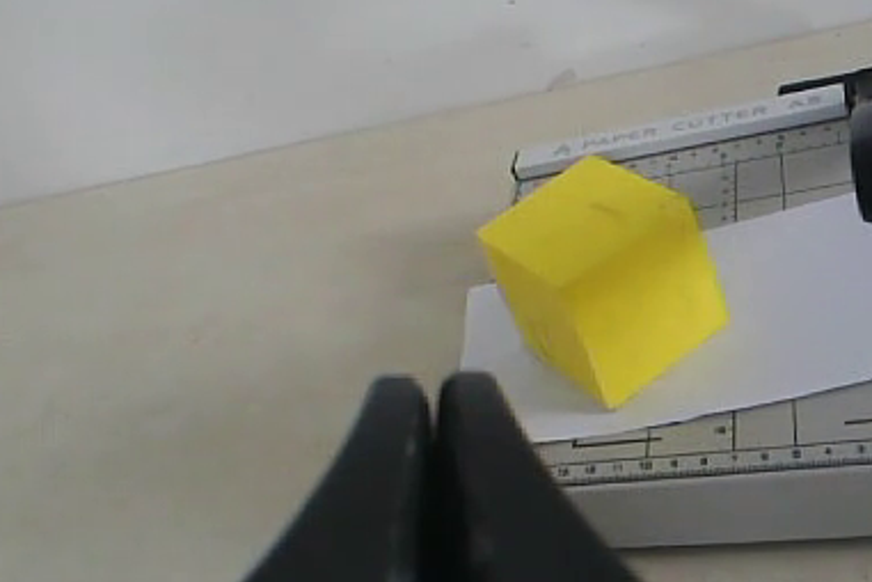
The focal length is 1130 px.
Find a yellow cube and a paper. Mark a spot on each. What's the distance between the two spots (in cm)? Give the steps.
Yellow cube: pixel (603, 264), depth ~ 39.3 cm
Paper: pixel (841, 303), depth ~ 41.4 cm
Gap across the image ~ 9.1 cm
Depth gap = 41.4 - 39.3 = 2.1 cm
Total distance = sqrt(gap across the image**2 + depth gap**2) = sqrt(9.1**2 + 2.1**2) = 9.3 cm
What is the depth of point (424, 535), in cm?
9.3
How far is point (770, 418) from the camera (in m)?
0.383
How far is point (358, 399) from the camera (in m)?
0.542
